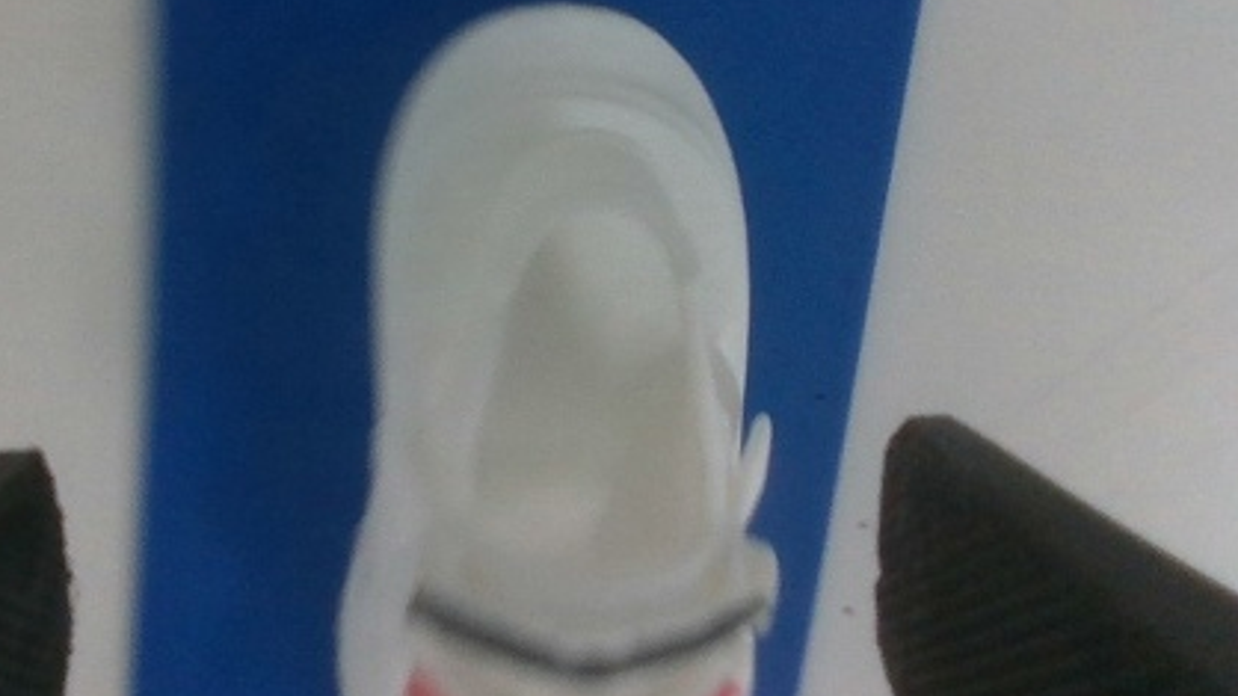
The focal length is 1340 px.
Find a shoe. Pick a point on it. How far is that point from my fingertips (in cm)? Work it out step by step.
Where the fingertips would meet: at (492, 530), depth ~ 11.9 cm
Shoe: at (602, 389), depth ~ 18.2 cm
Forward = object depth - fingertip depth = 18.2 - 11.9 = 6.3 cm
Right of the fingertips ~ 1.7 cm
Down from the fingertips ~ -0.4 cm
Straight-line distance = sqrt(forward**2 + right**2 + down**2) = sqrt(6.3**2 + 1.7**2 + (-0.4)**2) = 6.5 cm
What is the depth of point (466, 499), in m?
0.185
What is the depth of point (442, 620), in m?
0.186
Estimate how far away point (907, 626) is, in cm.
11.4
